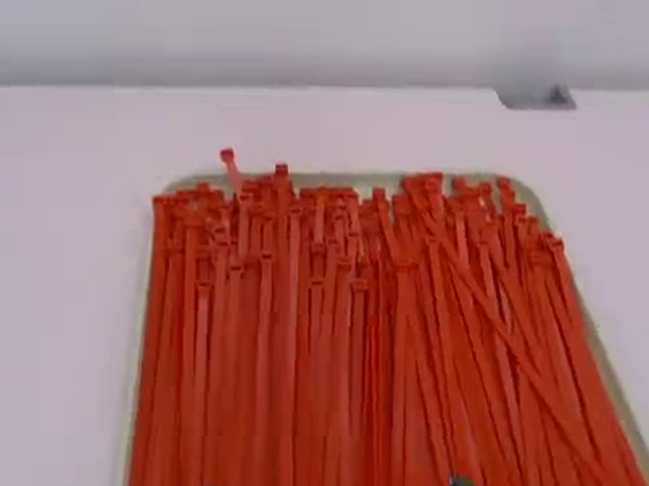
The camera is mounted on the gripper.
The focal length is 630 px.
**Question:** How far from the camera would you say point (403, 432) is? No need to be exact.
**Answer:** 31 cm.

**Question:** Estimate the real-world distance between point (403, 432) and point (71, 234). No need to be exact.
**Answer:** 24 cm.

**Question:** In this photo, does point (71, 234) lie less than 30 cm from the point the shot was taken from? Answer yes or no.
**Answer:** No.

**Question:** how far away is point (591, 95) from the camera in this shot
No need to be exact.
**Answer:** 57 cm.

**Question:** Find the depth of point (483, 28). No need to be exact.
**Answer:** 55 cm.

**Question:** Say whether point (529, 148) is located less than 90 cm from the camera that shot this. Answer yes or no.
**Answer:** Yes.

